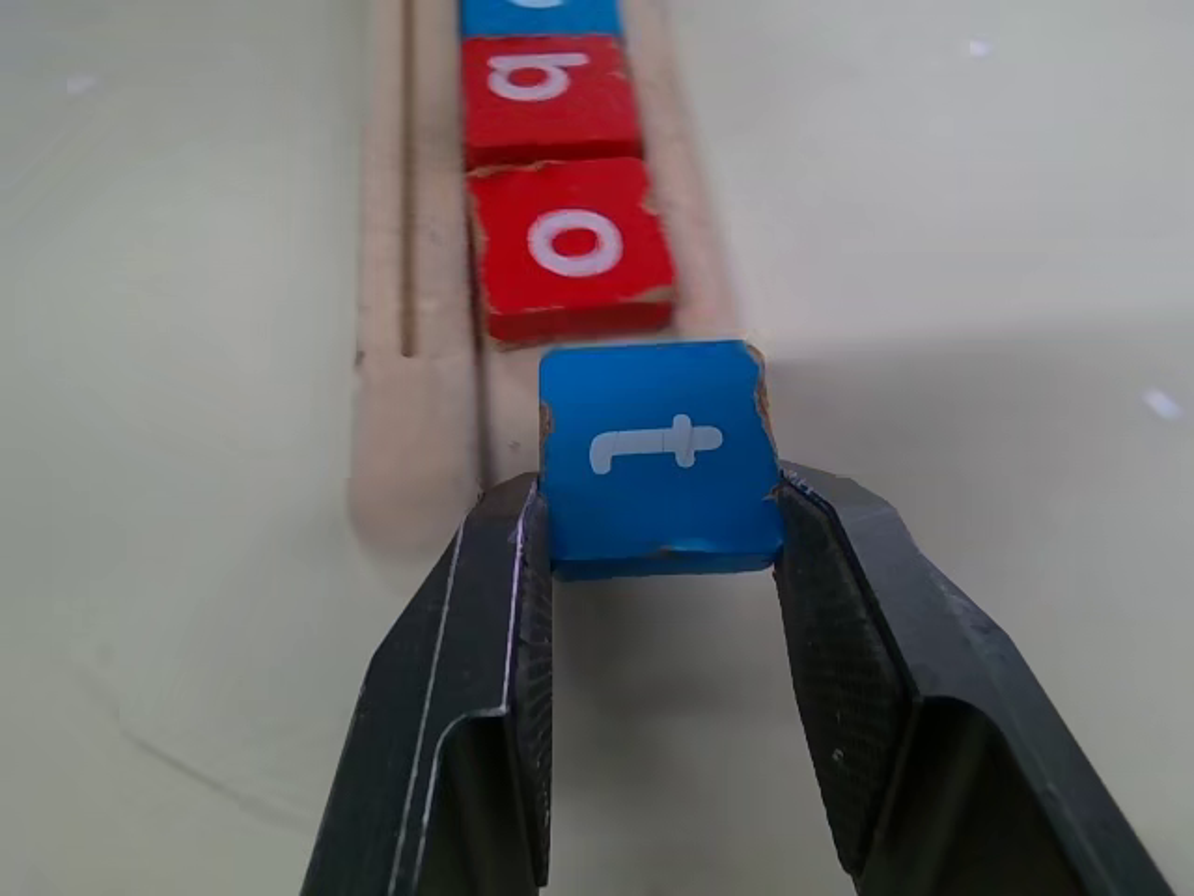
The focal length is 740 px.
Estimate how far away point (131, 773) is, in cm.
9.2
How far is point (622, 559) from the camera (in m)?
0.088
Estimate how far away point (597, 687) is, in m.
0.098
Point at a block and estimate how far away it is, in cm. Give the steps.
Pixel: (657, 465)
Edges: (542, 465), (775, 454)
Size in pixels = √((775 − 542)² + (465 − 454)²) = 233 px
Actual size ≈ 2.9 cm
Distance = focal length × actual size ÷ size in pixels = 740 × 2.9 ÷ 233 = 9.2 cm
